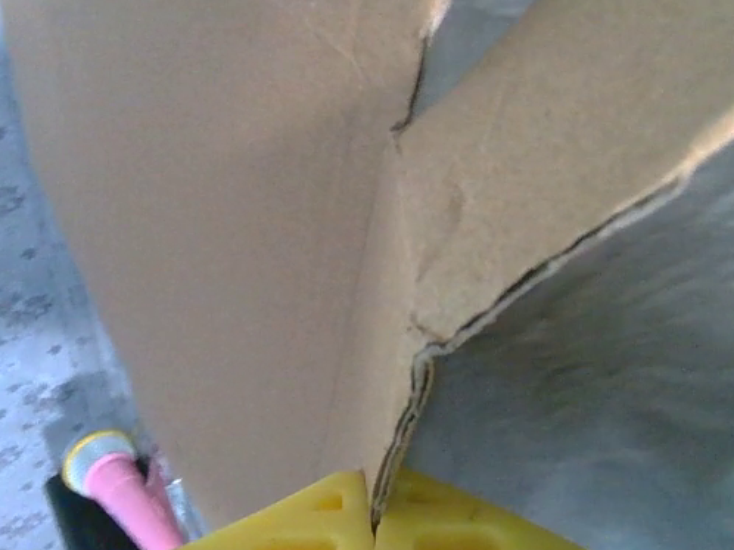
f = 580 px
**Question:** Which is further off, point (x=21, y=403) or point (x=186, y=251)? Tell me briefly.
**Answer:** For point (x=21, y=403) versus point (x=186, y=251), the deeper object is point (x=21, y=403).

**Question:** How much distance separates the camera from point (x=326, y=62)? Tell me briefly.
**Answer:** Point (x=326, y=62) appears at a camera distance of 12.0 centimeters.

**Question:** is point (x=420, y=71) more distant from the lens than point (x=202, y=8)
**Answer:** no

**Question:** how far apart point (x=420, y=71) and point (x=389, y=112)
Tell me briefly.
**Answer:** The direct distance between point (x=420, y=71) and point (x=389, y=112) works out to 1.1 centimeters.

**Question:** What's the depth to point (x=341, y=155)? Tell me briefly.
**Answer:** The range from the camera to point (x=341, y=155) is 12.3 centimeters.

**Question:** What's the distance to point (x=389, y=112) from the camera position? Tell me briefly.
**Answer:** The z-distance from the camera to point (x=389, y=112) is 10.8 centimeters.

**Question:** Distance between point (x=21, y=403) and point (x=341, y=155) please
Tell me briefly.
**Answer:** Point (x=21, y=403) and point (x=341, y=155) are 62.0 centimeters apart.

